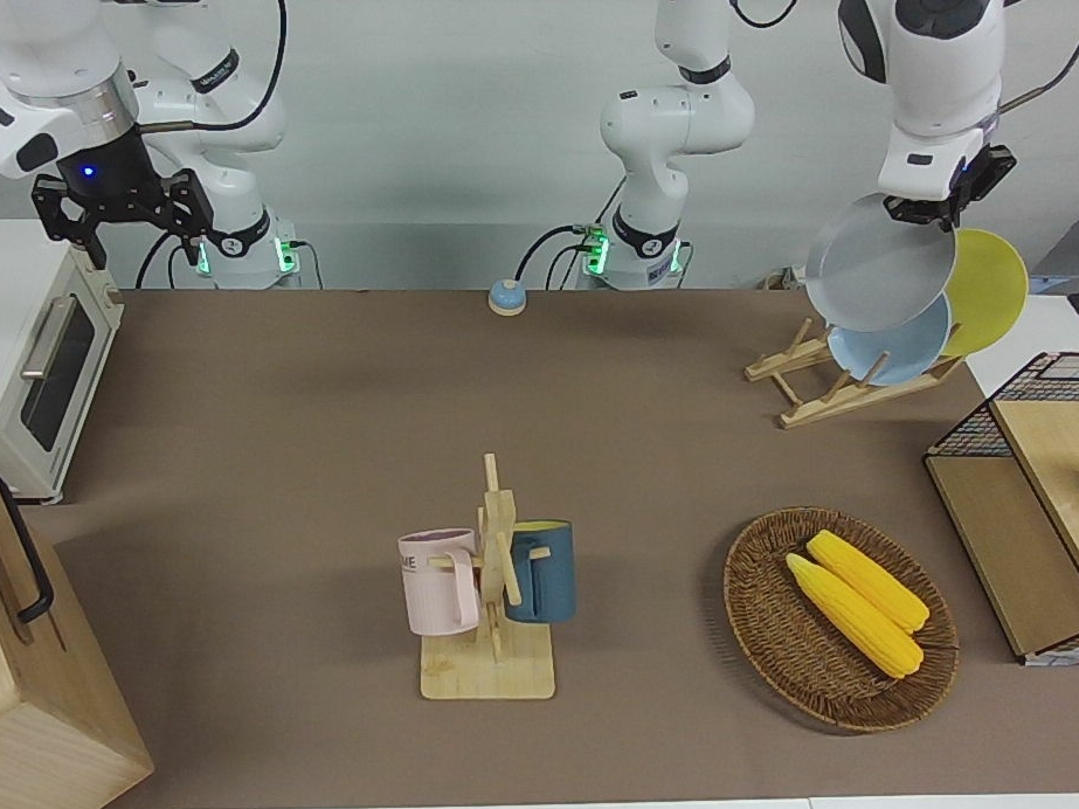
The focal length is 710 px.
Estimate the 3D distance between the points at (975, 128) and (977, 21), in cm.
12.4
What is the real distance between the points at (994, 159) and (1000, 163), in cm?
0.9
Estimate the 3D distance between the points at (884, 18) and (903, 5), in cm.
3.1
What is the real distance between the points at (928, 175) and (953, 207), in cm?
18.2
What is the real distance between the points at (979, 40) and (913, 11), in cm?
5.8
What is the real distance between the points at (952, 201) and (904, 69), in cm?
27.8
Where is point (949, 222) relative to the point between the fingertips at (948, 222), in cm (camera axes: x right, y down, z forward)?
-1.0, 0.5, -1.7
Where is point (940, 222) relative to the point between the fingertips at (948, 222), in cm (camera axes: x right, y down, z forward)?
-1.9, 0.3, -1.2
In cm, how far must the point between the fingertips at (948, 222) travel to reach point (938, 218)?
3.7
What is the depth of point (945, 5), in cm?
60.2
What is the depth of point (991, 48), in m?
0.617
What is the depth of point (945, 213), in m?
0.844
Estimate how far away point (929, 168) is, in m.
0.710
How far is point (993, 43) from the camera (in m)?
0.613
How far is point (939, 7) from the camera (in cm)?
60.5
